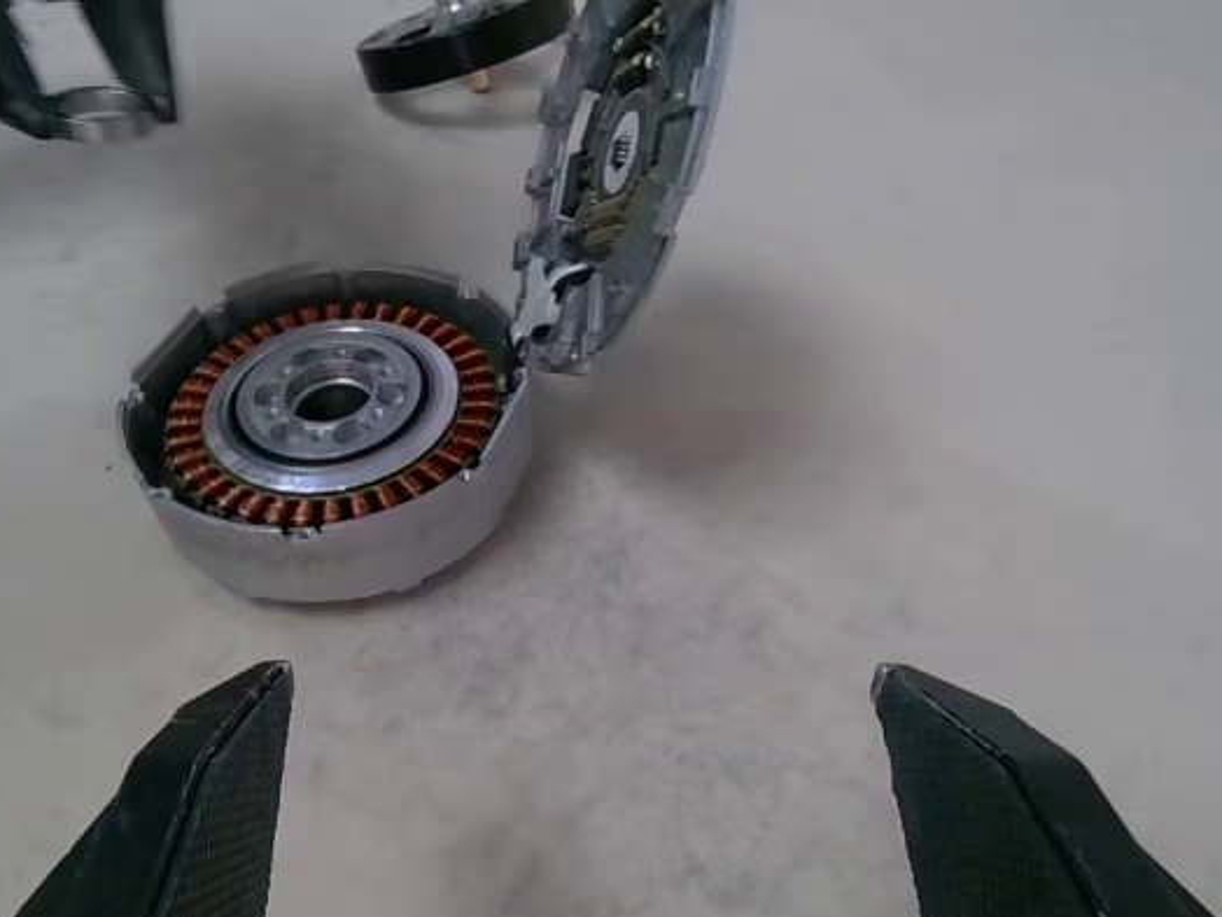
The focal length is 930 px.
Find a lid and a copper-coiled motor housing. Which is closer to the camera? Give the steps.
Lid: pixel (630, 103), depth ≈ 17.8 cm
Copper-coiled motor housing: pixel (325, 430), depth ≈ 20.0 cm
Compare the depths: 17.8 < 20.0
Answer: lid
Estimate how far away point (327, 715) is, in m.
0.181
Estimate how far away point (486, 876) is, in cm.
15.8
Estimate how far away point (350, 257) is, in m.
0.284
